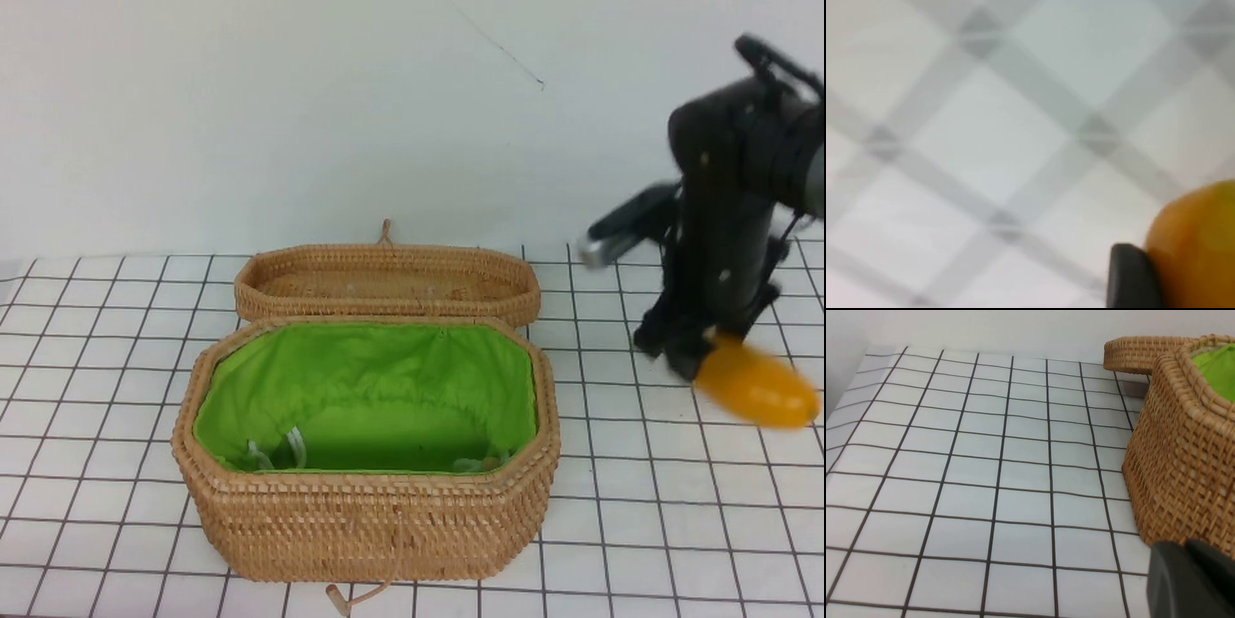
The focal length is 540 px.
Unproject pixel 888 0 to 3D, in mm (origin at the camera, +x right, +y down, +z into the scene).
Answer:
(-38, -40, 142)

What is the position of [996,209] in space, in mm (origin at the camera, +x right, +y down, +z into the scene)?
(-11, 18, 174)

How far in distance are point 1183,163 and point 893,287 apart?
0.10m

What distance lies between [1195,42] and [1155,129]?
0.093 feet

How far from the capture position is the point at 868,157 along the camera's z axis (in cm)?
16.4

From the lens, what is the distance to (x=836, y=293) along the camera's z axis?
0.610 ft

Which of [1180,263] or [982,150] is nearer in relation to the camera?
[1180,263]

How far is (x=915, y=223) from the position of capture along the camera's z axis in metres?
0.18

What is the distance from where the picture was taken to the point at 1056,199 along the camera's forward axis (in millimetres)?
173

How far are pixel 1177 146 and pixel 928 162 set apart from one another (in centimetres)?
7.6

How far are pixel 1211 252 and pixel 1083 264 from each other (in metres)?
0.09

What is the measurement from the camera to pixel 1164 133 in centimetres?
16.1

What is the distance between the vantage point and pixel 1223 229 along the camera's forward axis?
0.10 metres

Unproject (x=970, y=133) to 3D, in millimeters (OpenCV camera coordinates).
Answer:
(-18, -6, 160)

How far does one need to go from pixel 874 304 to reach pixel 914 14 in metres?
0.10

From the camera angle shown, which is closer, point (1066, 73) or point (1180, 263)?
point (1180, 263)

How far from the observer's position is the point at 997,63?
0.15m

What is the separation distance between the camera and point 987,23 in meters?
0.14

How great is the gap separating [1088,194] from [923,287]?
0.07 m

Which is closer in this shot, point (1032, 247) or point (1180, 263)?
point (1180, 263)

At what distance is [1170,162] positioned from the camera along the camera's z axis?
165 mm
